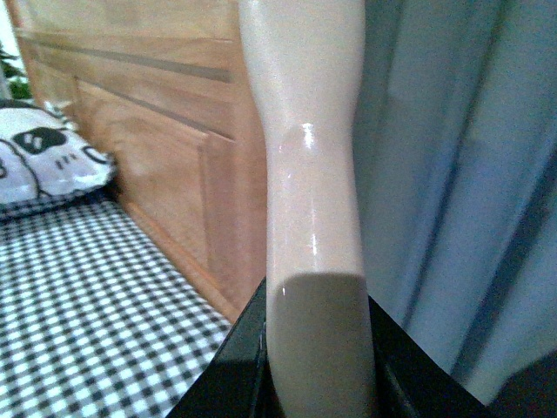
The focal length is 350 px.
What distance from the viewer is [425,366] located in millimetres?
66

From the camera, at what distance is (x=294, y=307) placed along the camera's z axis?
7.2 centimetres

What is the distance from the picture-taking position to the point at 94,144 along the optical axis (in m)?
0.767

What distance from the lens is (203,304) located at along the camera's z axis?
505mm

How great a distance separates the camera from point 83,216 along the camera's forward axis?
0.755 meters

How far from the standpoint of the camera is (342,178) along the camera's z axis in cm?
8.5

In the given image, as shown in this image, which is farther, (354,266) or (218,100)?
(218,100)

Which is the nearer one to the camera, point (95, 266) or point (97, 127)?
point (95, 266)

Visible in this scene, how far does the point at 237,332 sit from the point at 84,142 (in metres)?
0.824

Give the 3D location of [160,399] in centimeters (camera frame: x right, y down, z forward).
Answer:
(-12.7, 20.1, 37.1)

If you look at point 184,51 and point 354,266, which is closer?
point 354,266

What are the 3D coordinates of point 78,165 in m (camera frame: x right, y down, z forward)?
(-0.412, -0.097, 0.709)

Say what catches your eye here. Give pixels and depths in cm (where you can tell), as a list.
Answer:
- grey-blue curtain [461, 174]
- pale brush handle [305, 157]: 8.6 cm

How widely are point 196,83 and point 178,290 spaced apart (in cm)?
30.4

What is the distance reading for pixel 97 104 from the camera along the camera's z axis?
0.687 metres

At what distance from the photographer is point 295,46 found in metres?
0.097

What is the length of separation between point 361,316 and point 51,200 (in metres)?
0.795

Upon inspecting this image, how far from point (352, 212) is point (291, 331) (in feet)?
0.100
